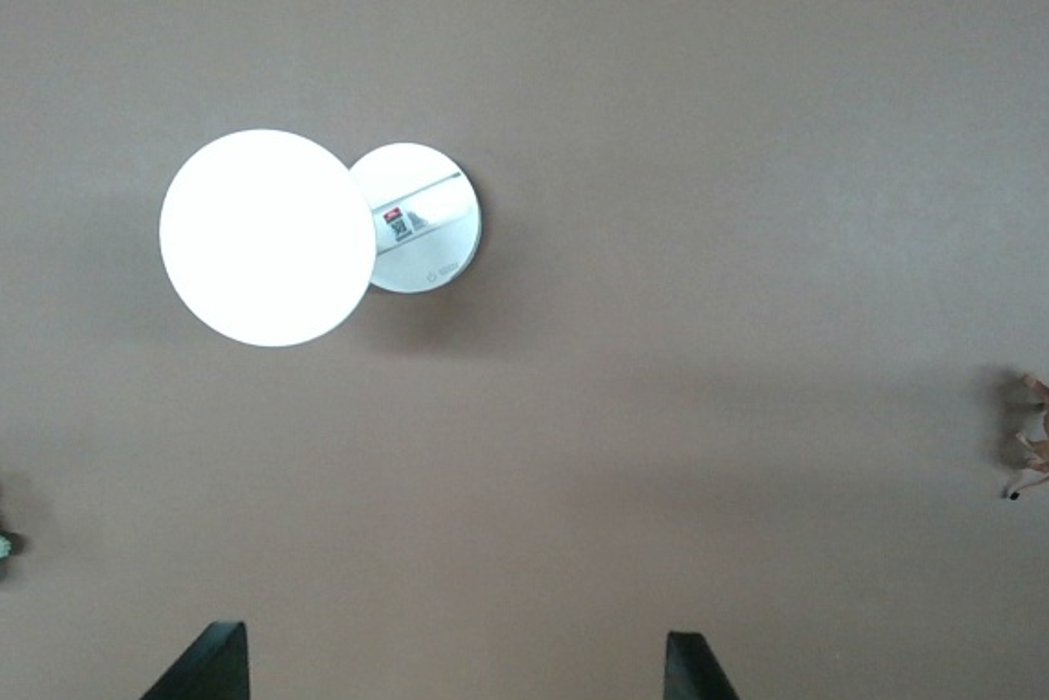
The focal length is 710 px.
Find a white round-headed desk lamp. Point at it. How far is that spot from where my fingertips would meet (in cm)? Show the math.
Where the fingertips would meet: pixel (457, 672), depth ≈ 16.4 cm
White round-headed desk lamp: pixel (273, 235), depth ≈ 39.0 cm
Forward = object depth - fingertip depth = 39.0 - 16.4 = 22.6 cm
Right of the fingertips ≈ -11.6 cm
Down from the fingertips ≈ -15.5 cm
Distance = √(forward² + right² + down²) = √(22.6² + (-11.6)² + (-15.5)²) = 29.8 cm
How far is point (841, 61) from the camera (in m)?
0.571
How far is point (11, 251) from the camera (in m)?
0.616
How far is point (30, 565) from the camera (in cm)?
67.2
